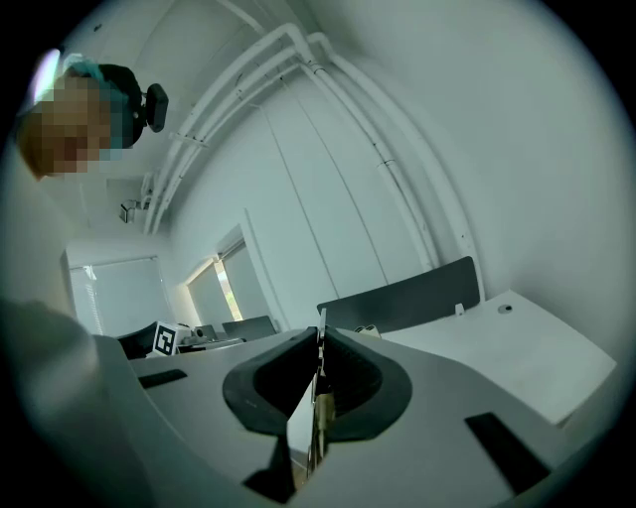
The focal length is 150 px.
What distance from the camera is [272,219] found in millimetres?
1031

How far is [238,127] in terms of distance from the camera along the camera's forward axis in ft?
3.722

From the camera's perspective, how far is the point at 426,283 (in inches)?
22.62

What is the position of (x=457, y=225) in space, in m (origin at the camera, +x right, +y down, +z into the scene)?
(0.613, -0.127, 0.524)

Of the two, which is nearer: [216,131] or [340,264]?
[340,264]

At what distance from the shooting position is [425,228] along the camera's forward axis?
0.604 metres

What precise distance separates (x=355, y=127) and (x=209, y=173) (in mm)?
1625

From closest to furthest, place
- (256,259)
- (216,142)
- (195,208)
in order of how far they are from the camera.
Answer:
(256,259), (216,142), (195,208)

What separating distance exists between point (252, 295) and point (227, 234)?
2.162ft

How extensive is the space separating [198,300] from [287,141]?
258.5 cm

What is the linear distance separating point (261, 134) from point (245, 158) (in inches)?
9.70

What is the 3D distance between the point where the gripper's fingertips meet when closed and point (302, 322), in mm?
1022

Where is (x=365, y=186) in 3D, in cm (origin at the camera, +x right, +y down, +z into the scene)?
(24.9, -37.6, 76.6)

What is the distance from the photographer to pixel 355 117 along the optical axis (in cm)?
68.0

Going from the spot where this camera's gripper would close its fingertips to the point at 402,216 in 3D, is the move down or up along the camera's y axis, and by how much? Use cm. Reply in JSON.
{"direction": "up", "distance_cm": 22.8}

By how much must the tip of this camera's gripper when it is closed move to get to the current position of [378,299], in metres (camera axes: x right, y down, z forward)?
(0.286, 0.164, 0.571)

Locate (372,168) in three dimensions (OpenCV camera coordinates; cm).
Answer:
(28.9, -47.7, 73.9)

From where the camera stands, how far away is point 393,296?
647 millimetres

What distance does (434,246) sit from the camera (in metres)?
0.611

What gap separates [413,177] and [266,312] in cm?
158.3

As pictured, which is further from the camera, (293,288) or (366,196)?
(293,288)

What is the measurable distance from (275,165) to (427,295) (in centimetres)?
123.4

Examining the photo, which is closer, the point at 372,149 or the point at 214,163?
the point at 372,149

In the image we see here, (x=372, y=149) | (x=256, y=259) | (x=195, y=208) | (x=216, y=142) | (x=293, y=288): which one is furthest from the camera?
(x=195, y=208)

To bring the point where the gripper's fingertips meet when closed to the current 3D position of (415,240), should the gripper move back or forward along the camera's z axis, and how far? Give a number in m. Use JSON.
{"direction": "forward", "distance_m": 0.509}

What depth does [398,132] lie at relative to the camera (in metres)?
0.633

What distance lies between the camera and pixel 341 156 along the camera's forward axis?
0.797 meters
